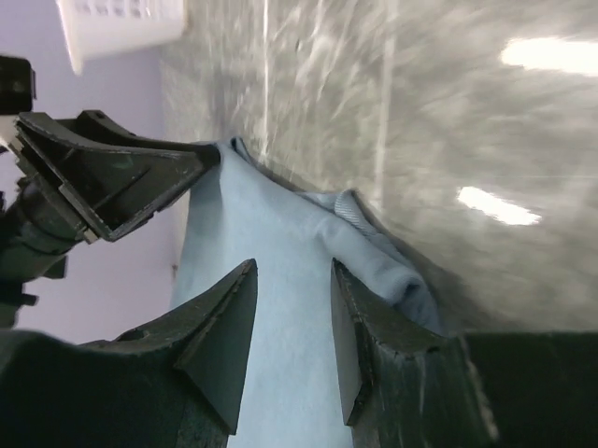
### Tool tip moves 30 millimeters along its heading. Still short of the blue cloth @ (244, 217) afterwards?
(A) Yes
(B) No
A

### Would lining up on the blue cloth mean heading right?
(A) No
(B) Yes
A

